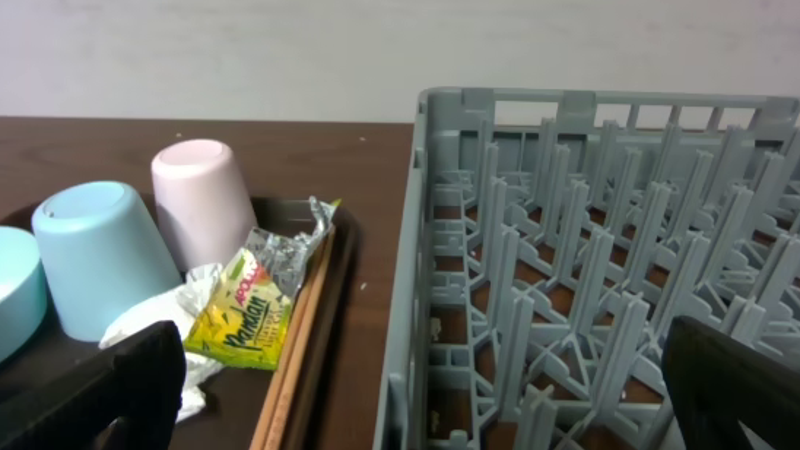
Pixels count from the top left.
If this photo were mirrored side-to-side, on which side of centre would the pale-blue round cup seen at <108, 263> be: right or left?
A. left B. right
B. right

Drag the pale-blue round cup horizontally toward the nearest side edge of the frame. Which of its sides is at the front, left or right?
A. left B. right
A. left

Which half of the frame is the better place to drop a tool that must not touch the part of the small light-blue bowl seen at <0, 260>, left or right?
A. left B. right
B. right

